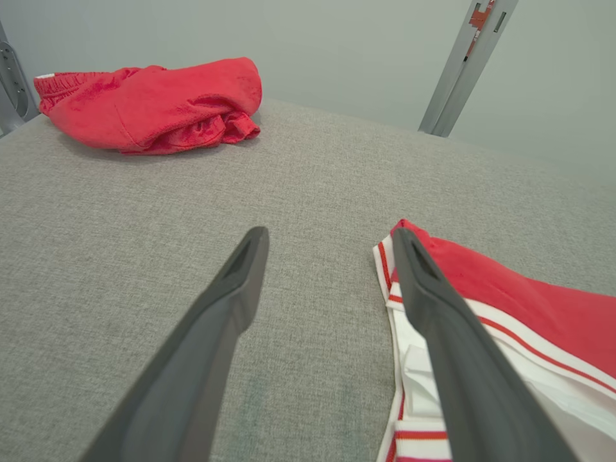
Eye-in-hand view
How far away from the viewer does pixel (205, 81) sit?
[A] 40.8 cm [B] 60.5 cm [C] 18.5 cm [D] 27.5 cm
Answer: D
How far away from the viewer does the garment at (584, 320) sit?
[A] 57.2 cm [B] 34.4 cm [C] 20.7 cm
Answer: C
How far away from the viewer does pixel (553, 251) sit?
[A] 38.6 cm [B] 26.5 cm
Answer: B
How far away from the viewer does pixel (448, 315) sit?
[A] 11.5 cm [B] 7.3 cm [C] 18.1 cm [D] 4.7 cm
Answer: B
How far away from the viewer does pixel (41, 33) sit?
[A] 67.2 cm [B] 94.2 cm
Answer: A
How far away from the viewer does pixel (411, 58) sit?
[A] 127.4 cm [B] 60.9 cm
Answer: B
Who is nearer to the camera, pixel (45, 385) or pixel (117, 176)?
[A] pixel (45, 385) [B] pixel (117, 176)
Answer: A
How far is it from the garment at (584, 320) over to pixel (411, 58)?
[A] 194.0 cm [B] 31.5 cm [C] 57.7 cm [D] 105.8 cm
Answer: C
